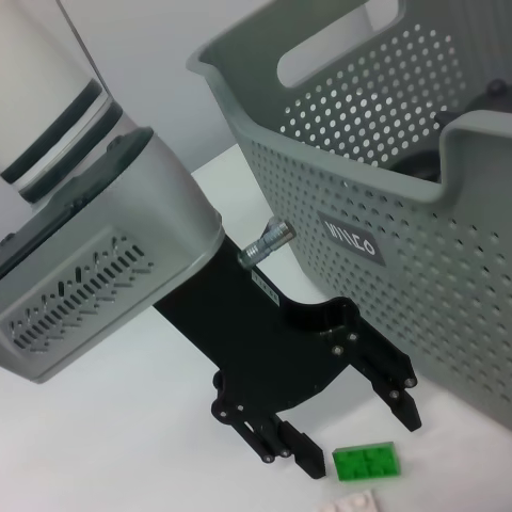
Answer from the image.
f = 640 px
<question>So how long's the green block near (x=370, y=461), in centimetres?</question>
<answer>3.3 cm</answer>
<question>What's the 3D distance the green block near (x=370, y=461) to the black label near (x=358, y=240), in centimetres?</question>
<answer>11.8 cm</answer>
